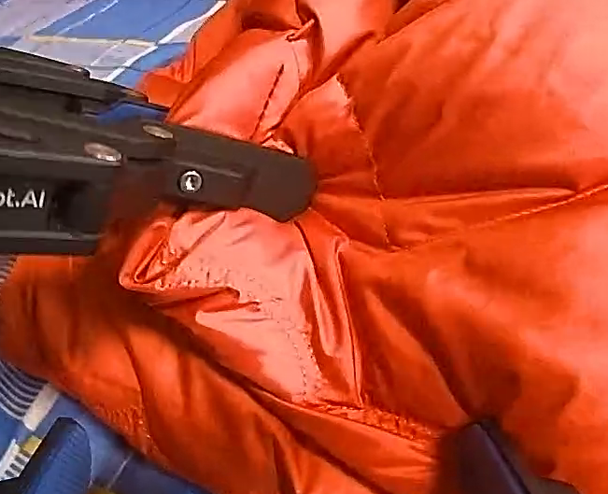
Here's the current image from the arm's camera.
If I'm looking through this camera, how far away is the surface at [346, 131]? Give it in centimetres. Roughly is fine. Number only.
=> 15
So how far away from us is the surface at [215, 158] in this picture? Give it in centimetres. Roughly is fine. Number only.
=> 13
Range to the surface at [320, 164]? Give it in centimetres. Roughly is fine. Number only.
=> 15
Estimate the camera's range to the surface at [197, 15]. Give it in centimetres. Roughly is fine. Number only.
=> 47
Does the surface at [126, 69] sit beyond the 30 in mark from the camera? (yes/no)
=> No.
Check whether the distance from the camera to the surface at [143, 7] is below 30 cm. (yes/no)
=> No.
